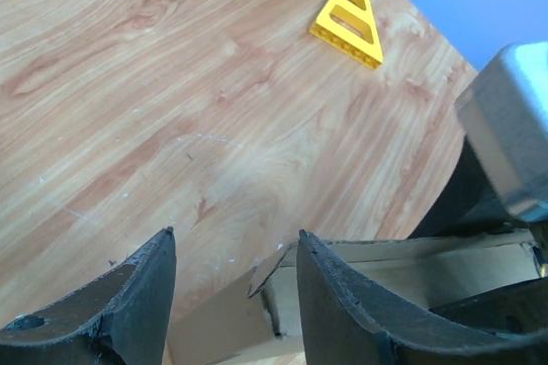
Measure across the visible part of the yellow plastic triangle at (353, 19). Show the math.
Real size: about 7.8 cm
Endpoints: (326, 2), (379, 37)
Size in the image = sqrt((379 - 326)^2 + (37 - 2)^2) = 64 px
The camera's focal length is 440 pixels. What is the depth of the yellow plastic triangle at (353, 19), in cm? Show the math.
Distance from the camera = focal length * real size / size in the image = 440 * 7.8 / 64 = 53.6 cm
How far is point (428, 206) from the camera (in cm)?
46.6
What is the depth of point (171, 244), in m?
0.13
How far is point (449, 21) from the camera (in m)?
0.66
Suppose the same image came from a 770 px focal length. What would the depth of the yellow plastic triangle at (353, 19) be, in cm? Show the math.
Distance from the camera = focal length * real size / size in the image = 770 * 7.8 / 64 = 93.8 cm
